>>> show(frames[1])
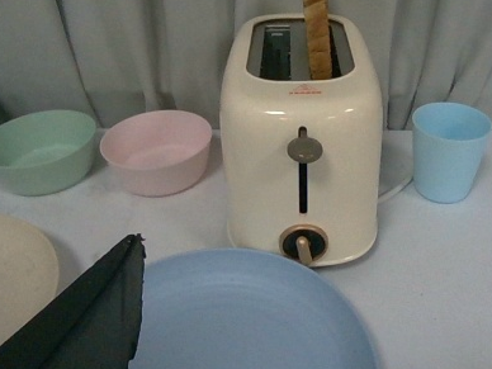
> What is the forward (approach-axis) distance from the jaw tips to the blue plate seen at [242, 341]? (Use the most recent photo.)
~16.3 centimeters
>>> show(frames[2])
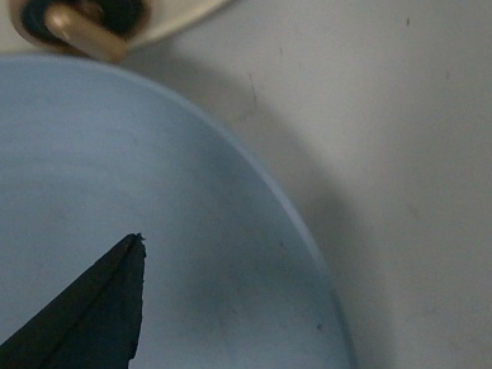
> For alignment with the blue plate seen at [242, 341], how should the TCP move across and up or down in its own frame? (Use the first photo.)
Left 4.2 centimeters; down 25.3 centimeters
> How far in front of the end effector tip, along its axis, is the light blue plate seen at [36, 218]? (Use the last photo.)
~5.6 centimeters
